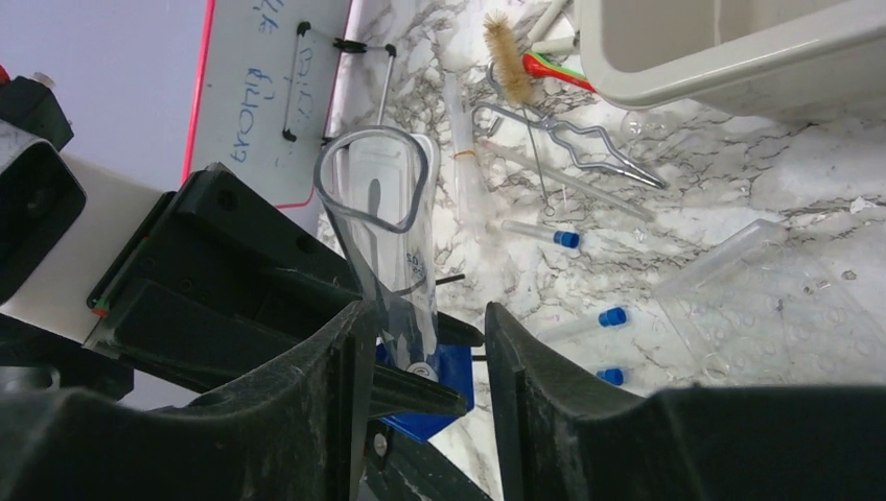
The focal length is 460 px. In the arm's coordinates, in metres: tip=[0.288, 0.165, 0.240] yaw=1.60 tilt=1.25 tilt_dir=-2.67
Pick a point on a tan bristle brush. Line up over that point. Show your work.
Tan bristle brush: pixel (512, 77)
Where the gripper would land: (720, 316)
Gap right in the image ≈ -0.143 m
Gap up in the image ≈ 0.219 m
Image right, in the arm's axes = (cos(yaw), sin(yaw)) = (cos(1.60), sin(1.60)) = (-0.029, 1.000)
Image up, in the arm's axes = (-sin(yaw), cos(yaw)) = (-1.000, -0.029)
Move = gap right * image right + gap up * image up = -0.143 * (-0.029, 1.000) + 0.219 * (-1.000, -0.029) = (-0.215, -0.149) m
Target = tip + move = (0.288, 0.165) + (-0.215, -0.149) = (0.073, 0.016) m
Distance to move = sqrt((-0.215)^2 + (-0.149)^2) = 0.262 m
Lined up to begin with (within 0.02 m)? 0.262 >= 0.02, so no
